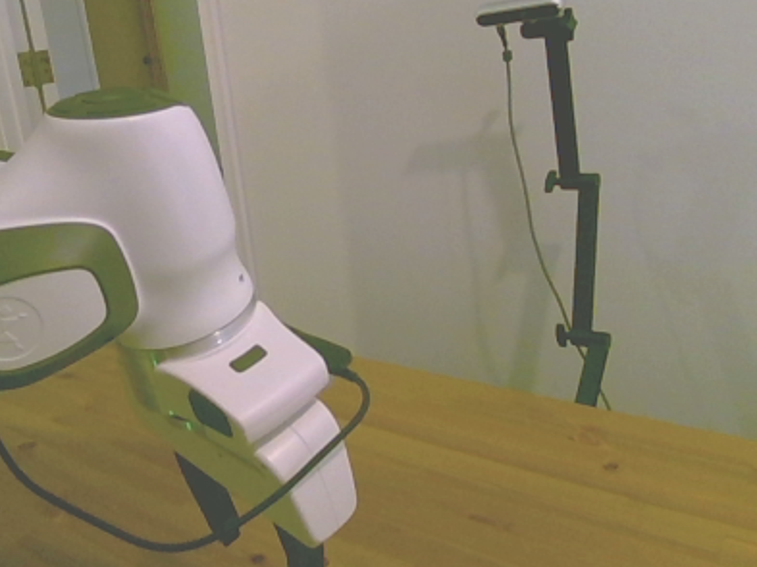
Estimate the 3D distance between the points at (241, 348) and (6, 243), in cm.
13.9
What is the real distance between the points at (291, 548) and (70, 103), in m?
0.29
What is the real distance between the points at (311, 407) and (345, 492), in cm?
5.3
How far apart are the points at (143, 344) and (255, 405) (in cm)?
7.4
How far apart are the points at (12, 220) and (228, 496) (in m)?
0.29
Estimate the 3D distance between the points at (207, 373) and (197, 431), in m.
0.09
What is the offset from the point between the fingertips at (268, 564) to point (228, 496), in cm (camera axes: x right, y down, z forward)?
-3.0, -4.2, 1.8
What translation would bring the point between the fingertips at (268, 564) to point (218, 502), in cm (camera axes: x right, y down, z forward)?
-3.7, -3.9, 1.3
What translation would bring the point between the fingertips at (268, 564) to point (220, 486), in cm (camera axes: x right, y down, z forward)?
-3.5, -5.1, 1.1
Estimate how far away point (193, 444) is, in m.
0.49
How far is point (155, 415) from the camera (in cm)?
52.7
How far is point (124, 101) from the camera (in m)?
0.38
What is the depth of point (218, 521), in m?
0.56
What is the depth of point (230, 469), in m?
0.46
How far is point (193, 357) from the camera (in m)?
0.41
